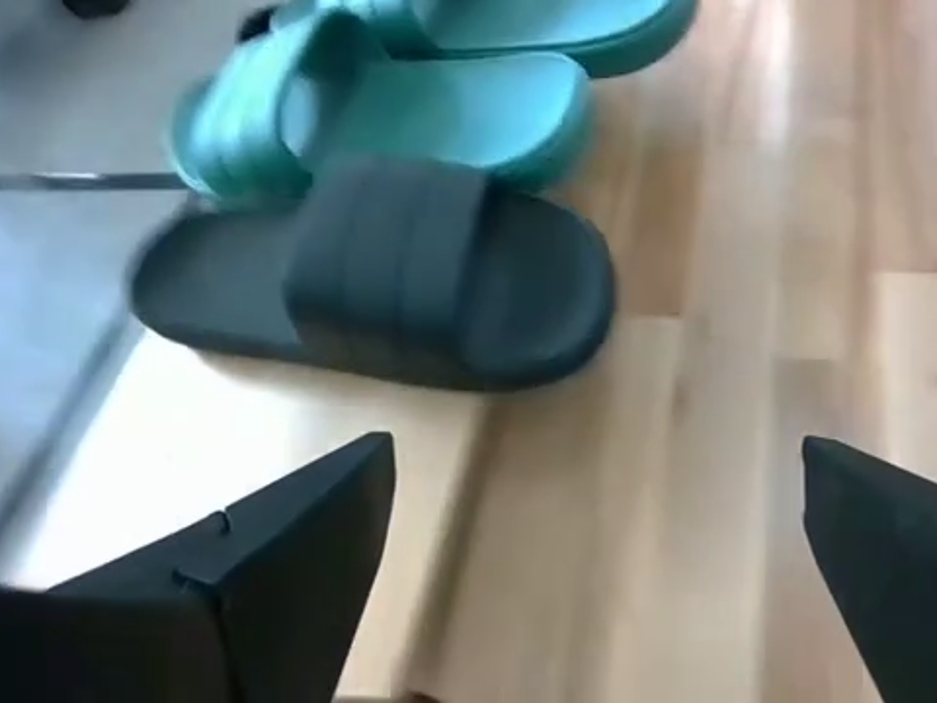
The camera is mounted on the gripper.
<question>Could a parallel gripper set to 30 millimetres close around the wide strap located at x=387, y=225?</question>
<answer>Nope</answer>
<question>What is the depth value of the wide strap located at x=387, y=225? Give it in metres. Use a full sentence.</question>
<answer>The range from the camera to the wide strap located at x=387, y=225 is 0.242 metres.</answer>
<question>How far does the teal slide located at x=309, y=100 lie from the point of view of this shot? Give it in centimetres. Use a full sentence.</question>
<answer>The camera sees the teal slide located at x=309, y=100 at a depth of 32.2 centimetres.</answer>
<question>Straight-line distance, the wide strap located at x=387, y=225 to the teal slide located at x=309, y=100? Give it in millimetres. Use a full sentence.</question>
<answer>Going straight from the wide strap located at x=387, y=225 to the teal slide located at x=309, y=100 covers 130 millimetres.</answer>
